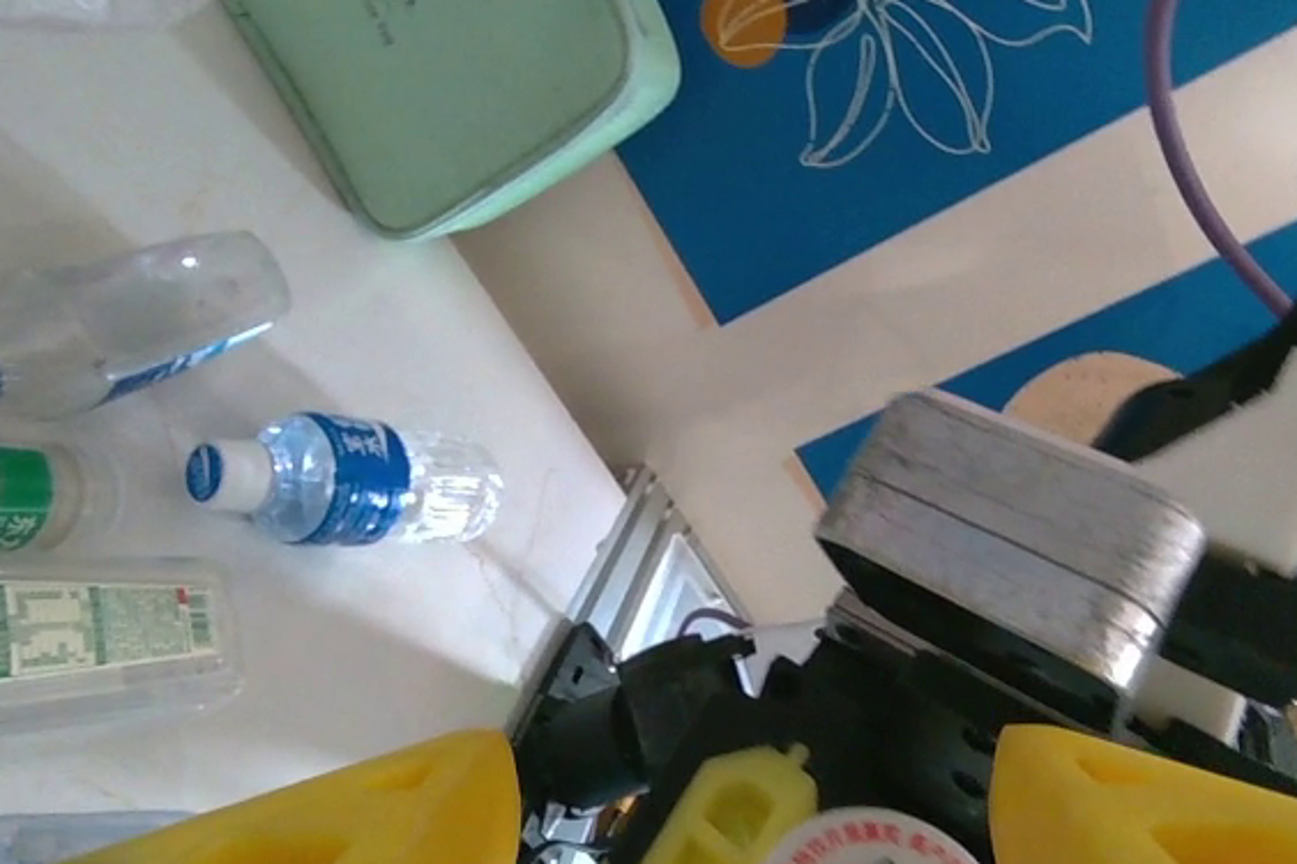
(1) If the camera pans left, does the white cap located at column 226, row 473 leave the frame later or earlier than whatever is at the centre right now?
Solution: later
(2) Which border of the image, left or right, is farther from the white cap located at column 226, row 473?
Solution: right
